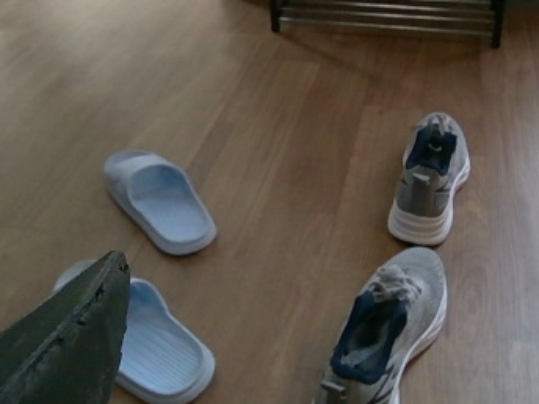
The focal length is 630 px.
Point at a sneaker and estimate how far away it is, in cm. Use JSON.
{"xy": [397, 313], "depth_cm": 56.7}
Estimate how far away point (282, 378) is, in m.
0.668
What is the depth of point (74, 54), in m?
1.298
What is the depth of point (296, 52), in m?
1.318
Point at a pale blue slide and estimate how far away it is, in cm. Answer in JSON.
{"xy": [154, 191], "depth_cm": 87.7}
